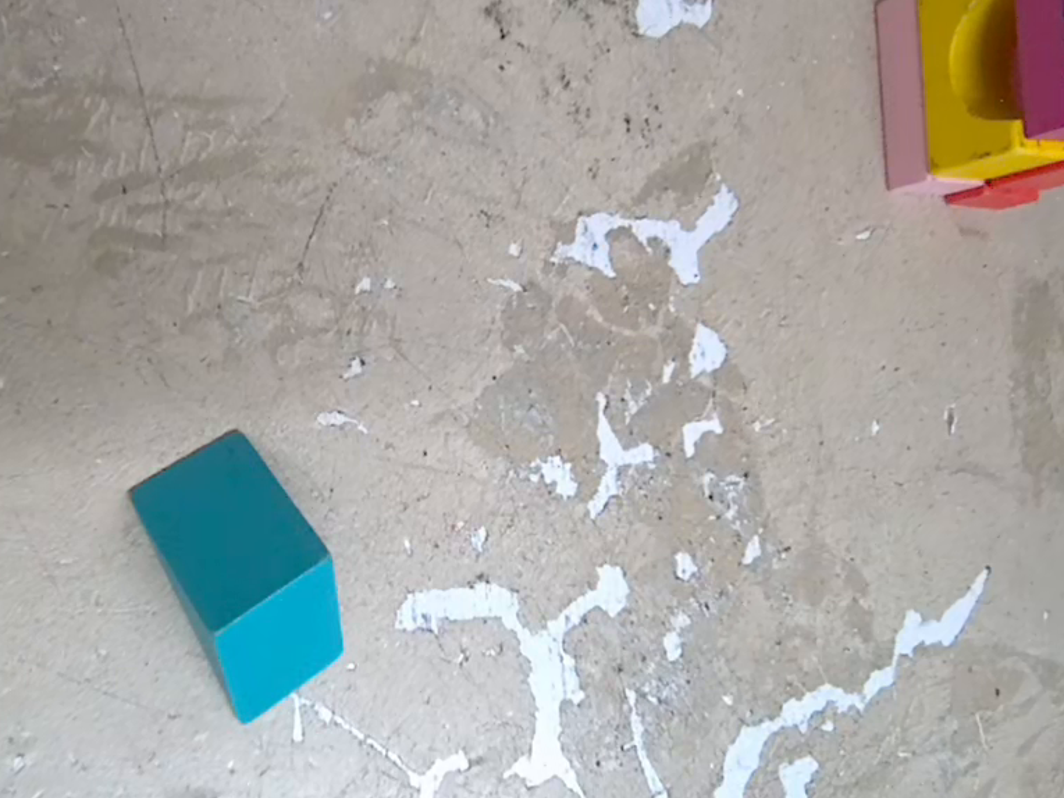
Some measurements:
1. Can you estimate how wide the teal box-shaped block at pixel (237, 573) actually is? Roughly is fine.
Approximately 3cm.
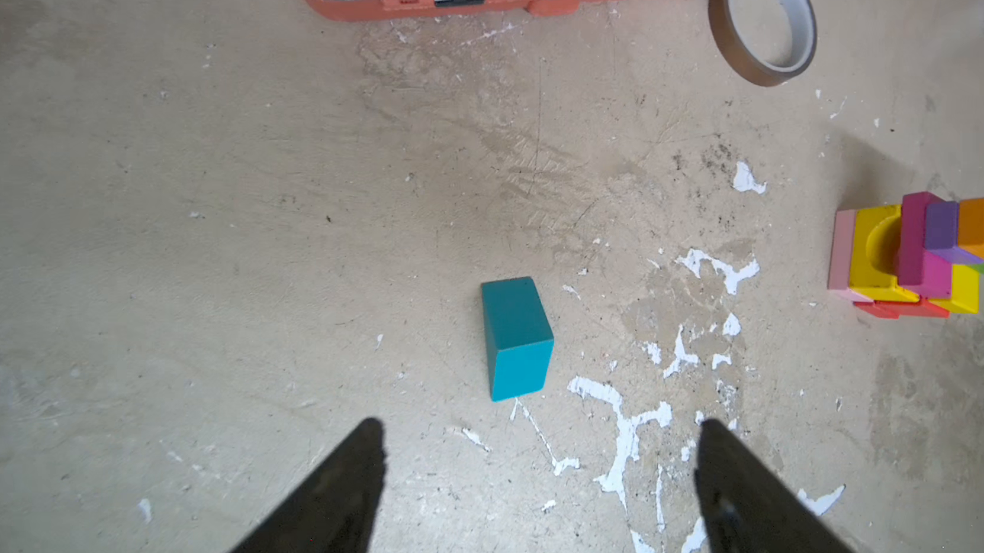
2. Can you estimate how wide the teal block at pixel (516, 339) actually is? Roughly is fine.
Approximately 3cm.
